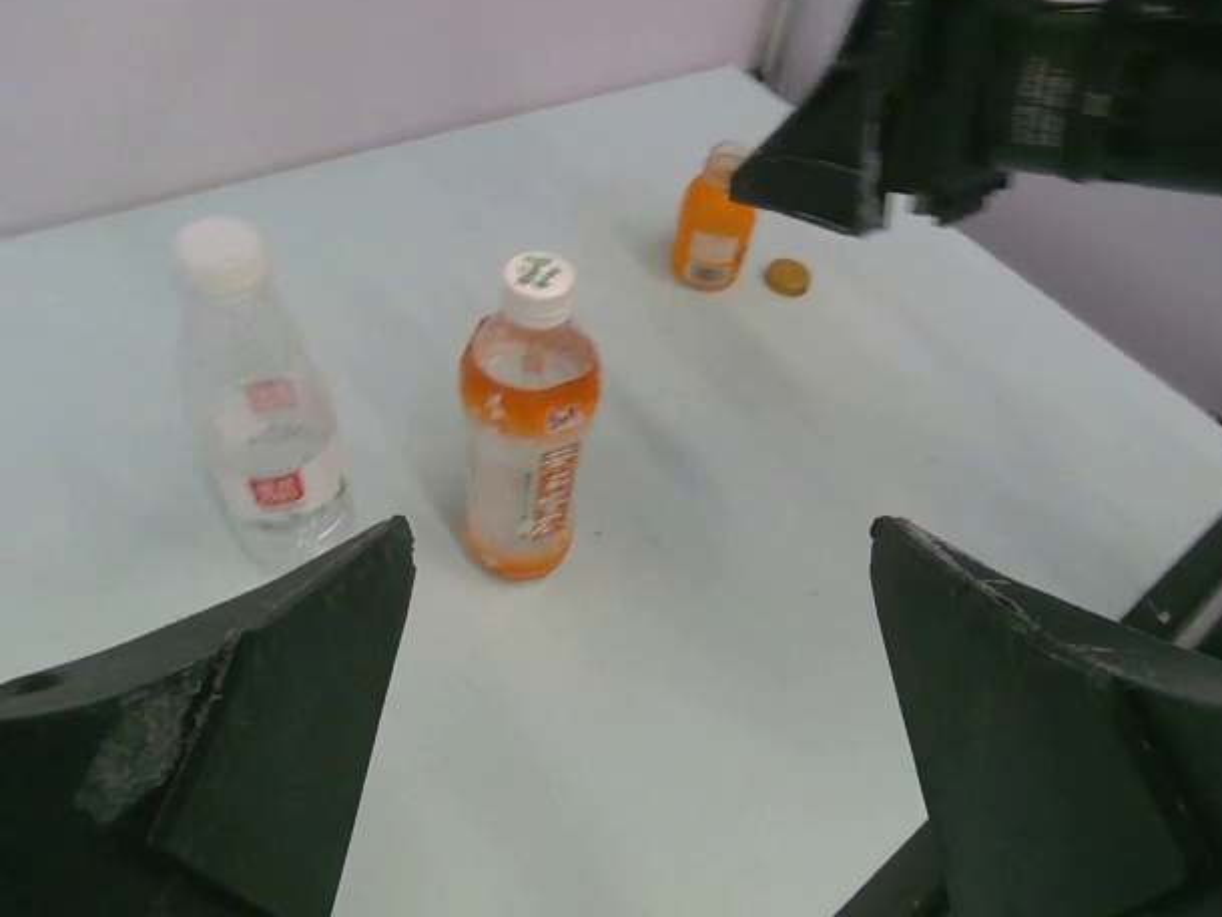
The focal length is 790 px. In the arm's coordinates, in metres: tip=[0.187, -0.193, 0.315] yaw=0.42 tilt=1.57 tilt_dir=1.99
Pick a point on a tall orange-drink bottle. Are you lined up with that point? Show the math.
Tall orange-drink bottle: pixel (528, 366)
Spot straight below the gripper: (552, 873)
Gap right in the picture ~ -0.033 m
Gap up in the picture ~ 0.164 m
Picture right, in the arm's axes = (cos(yaw), sin(yaw)) = (cos(0.42), sin(0.42)) = (0.913, 0.408)
Picture up, in the arm's axes = (-sin(yaw), cos(yaw)) = (-0.408, 0.913)
Move = gap right * picture right + gap up * picture up = -0.033 * (0.913, 0.408) + 0.164 * (-0.408, 0.913) = (-0.097, 0.136) m
Target = tip + move = (0.187, -0.193) + (-0.097, 0.136) = (0.090, -0.057) m
Distance to move = sqrt((-0.097)**2 + 0.136**2) = 0.167 m
Lined up (within 0.02 m)? 0.167 >= 0.02, so no
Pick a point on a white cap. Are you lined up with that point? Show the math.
White cap: pixel (536, 275)
Spot straight below the gripper: (552, 873)
Gap right in the picture ~ -0.032 m
Gap up in the picture ~ 0.178 m
Picture right, in the arm's axes = (cos(yaw), sin(yaw)) = (cos(0.42), sin(0.42)) = (0.913, 0.408)
Picture up, in the arm's axes = (-sin(yaw), cos(yaw)) = (-0.408, 0.913)
Move = gap right * picture right + gap up * picture up = -0.032 * (0.913, 0.408) + 0.178 * (-0.408, 0.913) = (-0.102, 0.149) m
Target = tip + move = (0.187, -0.193) + (-0.102, 0.149) = (0.085, -0.044) m
Distance to move = sqrt((-0.102)**2 + 0.149**2) = 0.181 m
Lined up (within 0.02 m)? 0.181 >= 0.02, so no
